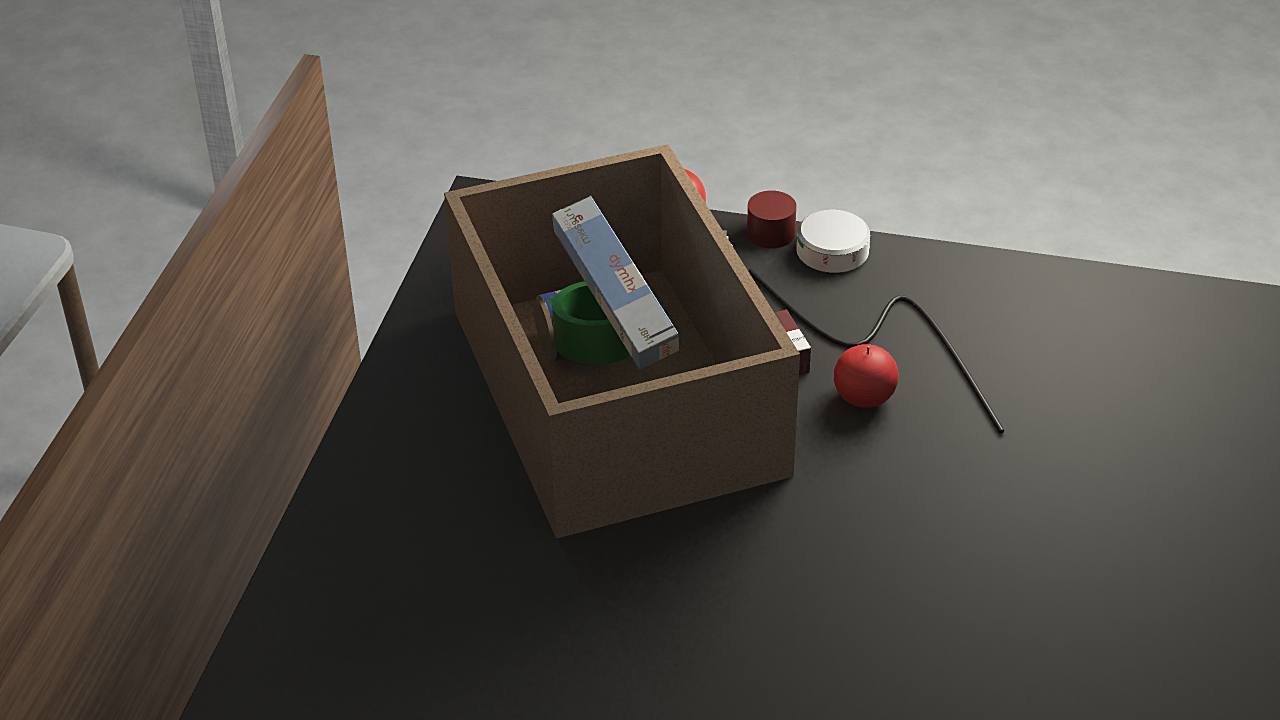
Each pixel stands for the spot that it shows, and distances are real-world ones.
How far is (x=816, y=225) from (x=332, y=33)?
190.2 cm

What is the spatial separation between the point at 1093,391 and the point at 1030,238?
1.337 metres

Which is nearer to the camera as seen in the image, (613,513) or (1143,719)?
(1143,719)

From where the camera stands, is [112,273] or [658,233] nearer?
[658,233]

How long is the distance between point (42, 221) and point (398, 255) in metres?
0.643

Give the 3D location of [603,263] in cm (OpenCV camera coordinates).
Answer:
(-3.8, -10.0, 213.6)

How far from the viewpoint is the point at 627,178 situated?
2.302 meters

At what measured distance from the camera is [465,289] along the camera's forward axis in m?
2.257

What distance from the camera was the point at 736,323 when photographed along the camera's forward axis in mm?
2172

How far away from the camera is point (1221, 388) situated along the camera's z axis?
2245 mm

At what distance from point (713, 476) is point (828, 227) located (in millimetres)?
433

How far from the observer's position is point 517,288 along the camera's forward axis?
234.9cm

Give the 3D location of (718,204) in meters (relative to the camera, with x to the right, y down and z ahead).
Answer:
(0.138, -0.274, 3.630)

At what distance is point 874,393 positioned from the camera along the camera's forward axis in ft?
7.187

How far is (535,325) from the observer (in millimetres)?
2334

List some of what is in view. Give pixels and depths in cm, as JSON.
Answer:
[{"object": "can", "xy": [833, 241], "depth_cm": 239.0}, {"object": "box", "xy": [615, 282], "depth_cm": 212.5}]

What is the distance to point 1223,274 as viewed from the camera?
3.467m

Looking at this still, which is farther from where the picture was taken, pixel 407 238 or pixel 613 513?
pixel 407 238
